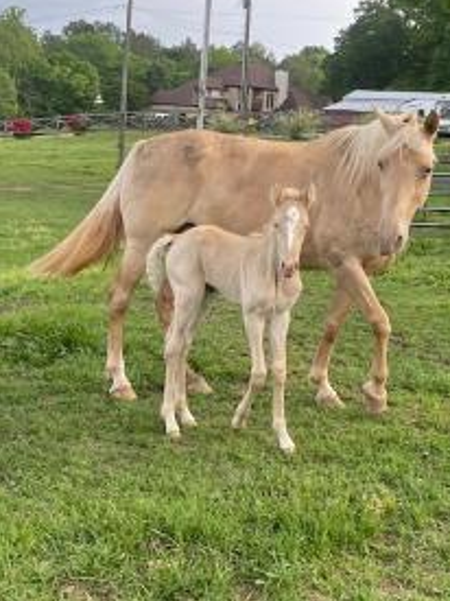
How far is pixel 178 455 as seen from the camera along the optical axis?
4.41 metres

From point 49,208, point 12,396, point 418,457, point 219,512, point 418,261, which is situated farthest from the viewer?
point 49,208

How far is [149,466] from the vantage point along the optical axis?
4265 millimetres

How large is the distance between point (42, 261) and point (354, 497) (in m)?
3.21

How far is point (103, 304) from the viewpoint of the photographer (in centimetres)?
758

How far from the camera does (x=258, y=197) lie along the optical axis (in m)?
5.40

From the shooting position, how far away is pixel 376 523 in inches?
143

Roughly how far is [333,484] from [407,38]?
78.5 m

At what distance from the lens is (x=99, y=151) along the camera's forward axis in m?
35.1

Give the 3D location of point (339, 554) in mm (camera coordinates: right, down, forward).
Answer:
(474, 1034, 3478)

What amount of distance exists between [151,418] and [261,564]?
1696mm

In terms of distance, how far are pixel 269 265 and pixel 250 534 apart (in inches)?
57.3

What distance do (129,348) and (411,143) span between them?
2.65m

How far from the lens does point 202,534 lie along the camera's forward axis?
355 cm

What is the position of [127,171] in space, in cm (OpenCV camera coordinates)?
(-67, -89, 576)

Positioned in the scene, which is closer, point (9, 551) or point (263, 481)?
point (9, 551)

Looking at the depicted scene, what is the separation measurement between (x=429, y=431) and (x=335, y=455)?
2.24 ft

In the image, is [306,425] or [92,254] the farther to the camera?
[92,254]

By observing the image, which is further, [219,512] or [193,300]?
[193,300]

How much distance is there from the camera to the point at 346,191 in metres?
5.27

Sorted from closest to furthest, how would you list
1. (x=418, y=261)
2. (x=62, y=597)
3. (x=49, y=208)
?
1. (x=62, y=597)
2. (x=418, y=261)
3. (x=49, y=208)

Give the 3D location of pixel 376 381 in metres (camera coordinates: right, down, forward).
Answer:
(0.94, 0.49, 5.14)

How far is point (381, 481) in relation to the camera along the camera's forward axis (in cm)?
415
